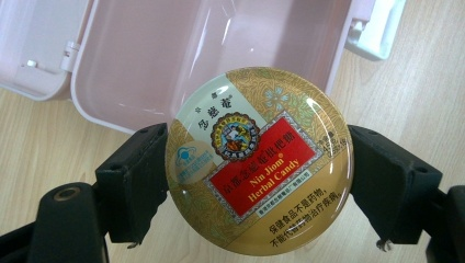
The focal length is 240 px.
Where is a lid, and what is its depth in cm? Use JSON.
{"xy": [259, 146], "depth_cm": 8.2}
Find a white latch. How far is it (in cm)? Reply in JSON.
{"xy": [71, 49], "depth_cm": 15.0}
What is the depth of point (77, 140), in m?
0.306
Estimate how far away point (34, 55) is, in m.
0.212
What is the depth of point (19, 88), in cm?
18.5
